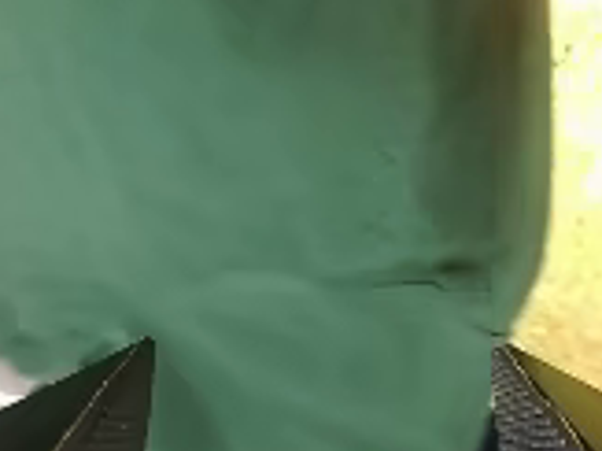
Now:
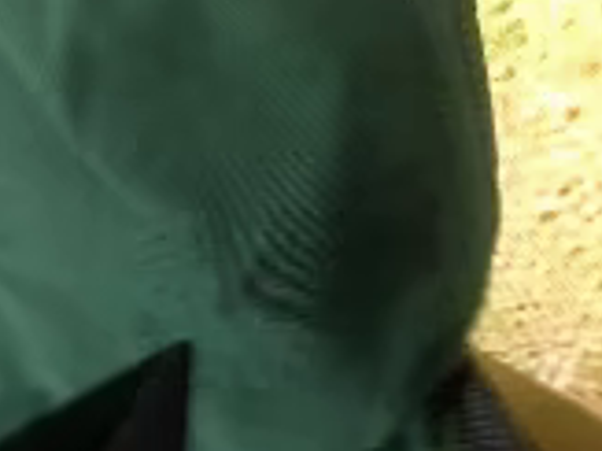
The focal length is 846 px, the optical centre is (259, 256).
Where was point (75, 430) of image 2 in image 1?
on the gripper
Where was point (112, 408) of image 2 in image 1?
on the gripper
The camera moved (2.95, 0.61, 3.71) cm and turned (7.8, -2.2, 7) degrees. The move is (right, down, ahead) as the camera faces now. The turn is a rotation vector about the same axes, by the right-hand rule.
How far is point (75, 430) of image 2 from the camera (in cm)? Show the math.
Match in image 1: it moves with the camera, so can't triangulate
Depth by eye ≈ 13.0 cm
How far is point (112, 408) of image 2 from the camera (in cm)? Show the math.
Match in image 1: it moves with the camera, so can't triangulate
Depth by eye ≈ 14.1 cm
